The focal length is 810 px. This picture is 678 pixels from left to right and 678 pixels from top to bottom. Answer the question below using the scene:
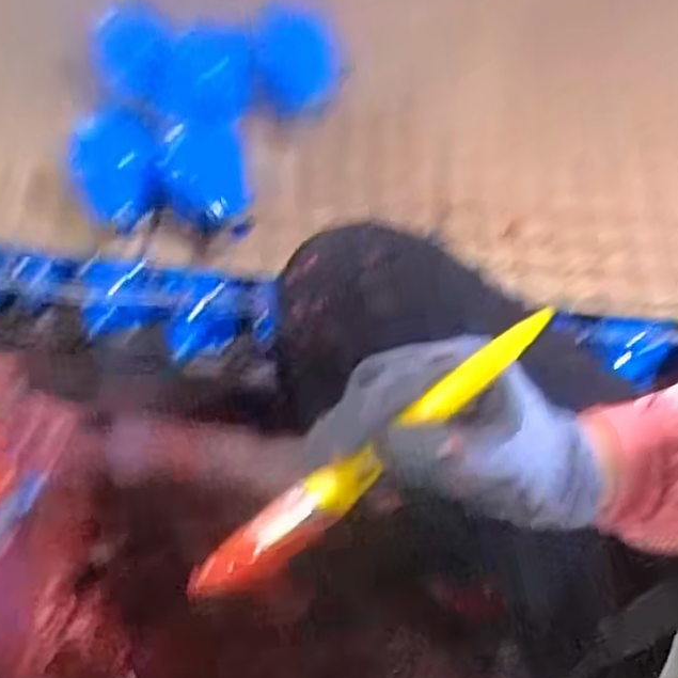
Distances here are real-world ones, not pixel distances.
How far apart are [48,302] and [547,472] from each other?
0.62 metres

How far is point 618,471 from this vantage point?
14.54 inches

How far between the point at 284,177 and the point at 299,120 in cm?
6.4

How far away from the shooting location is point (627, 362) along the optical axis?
729 mm

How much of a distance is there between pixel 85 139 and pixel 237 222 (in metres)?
0.16

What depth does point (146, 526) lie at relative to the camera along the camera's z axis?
0.80 m

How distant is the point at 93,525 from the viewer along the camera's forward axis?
787 mm

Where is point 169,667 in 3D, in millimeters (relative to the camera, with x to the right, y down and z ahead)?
(-168, 328, 770)

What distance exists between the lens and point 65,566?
2.527 feet

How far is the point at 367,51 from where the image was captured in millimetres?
901

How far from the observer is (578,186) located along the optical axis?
793 millimetres

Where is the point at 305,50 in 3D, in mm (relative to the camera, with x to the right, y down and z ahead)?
(-37, -333, 1026)

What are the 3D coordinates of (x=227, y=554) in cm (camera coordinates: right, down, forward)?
(-4.4, 8.7, 31.7)

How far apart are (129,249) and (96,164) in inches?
3.49

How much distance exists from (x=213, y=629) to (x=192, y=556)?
7.8 cm

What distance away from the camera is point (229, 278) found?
2.557 feet

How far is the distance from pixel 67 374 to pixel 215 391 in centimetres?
16.3

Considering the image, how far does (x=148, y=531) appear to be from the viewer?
0.80 meters
